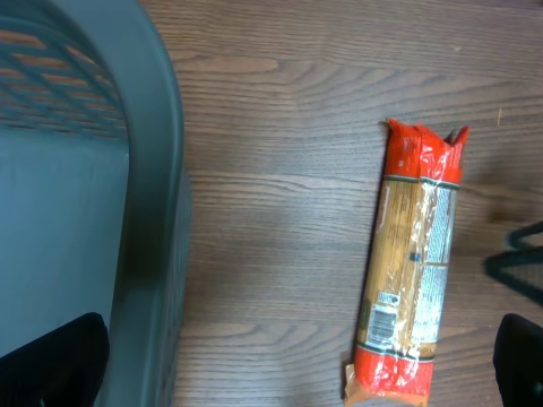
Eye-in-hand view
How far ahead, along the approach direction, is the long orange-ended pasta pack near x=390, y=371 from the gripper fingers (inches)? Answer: 8 inches.
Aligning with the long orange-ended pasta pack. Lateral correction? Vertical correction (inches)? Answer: Right 4 inches, then down 10 inches.
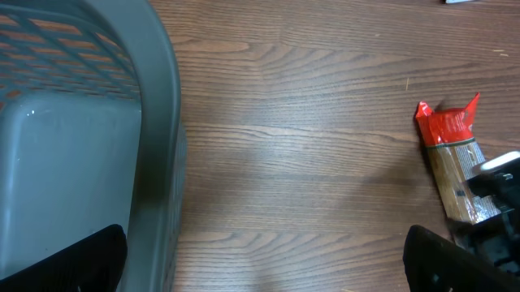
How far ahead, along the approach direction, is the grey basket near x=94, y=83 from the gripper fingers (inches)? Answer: 9 inches.
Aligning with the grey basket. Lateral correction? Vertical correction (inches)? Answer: Left 7 inches, then up 0 inches.
